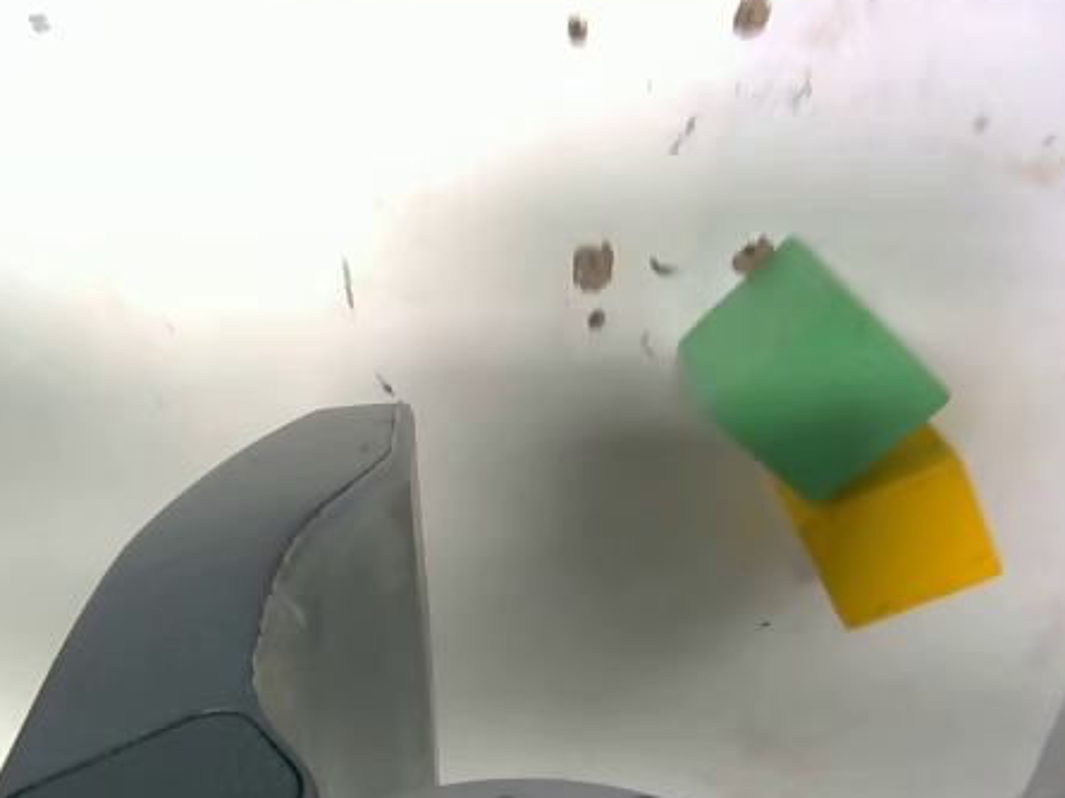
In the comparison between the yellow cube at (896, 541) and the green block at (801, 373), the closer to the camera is the green block.
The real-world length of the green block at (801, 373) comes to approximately 5.4 centimeters.
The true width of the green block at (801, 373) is 3.9 centimeters.
